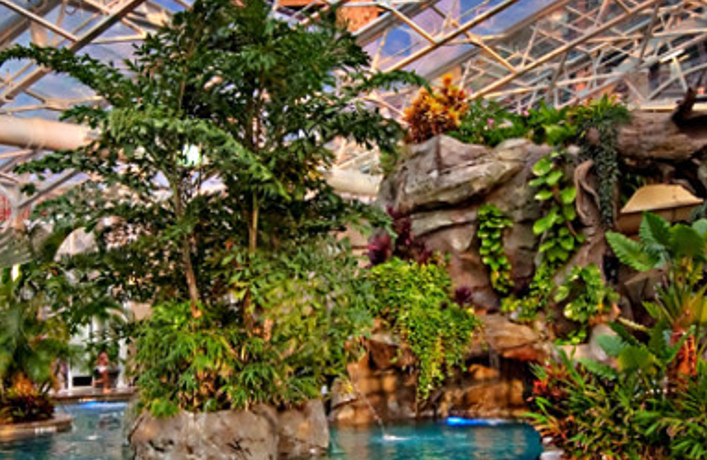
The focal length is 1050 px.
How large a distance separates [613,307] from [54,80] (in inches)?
442

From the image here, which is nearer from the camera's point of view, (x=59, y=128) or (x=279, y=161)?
(x=279, y=161)

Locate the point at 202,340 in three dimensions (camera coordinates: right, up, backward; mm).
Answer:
(-1596, -1176, -11278)

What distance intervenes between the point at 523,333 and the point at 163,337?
27.2 ft

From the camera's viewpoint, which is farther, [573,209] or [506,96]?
[506,96]

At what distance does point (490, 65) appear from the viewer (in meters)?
26.7

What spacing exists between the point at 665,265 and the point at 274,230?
4.52 m

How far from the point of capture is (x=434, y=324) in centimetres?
1722

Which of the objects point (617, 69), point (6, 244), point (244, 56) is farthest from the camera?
point (617, 69)

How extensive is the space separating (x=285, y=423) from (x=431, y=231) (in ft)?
23.0

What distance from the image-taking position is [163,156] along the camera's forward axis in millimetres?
11410

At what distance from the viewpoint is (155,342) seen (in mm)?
11228

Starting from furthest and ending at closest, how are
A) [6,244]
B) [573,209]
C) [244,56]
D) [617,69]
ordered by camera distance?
[617,69], [573,209], [244,56], [6,244]

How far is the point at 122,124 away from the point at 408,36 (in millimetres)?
14003

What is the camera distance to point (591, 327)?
672 inches

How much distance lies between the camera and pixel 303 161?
1180cm

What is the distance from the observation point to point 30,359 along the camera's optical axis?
16.5m

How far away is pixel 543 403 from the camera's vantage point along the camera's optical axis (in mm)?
11701

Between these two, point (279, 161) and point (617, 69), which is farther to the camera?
point (617, 69)

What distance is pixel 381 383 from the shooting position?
712 inches

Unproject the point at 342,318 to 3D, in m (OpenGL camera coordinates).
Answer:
(-0.12, -1.00, -11.90)

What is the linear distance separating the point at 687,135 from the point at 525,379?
5.10 meters

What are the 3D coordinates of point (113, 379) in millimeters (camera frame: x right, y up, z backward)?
(-5432, -3403, -24286)
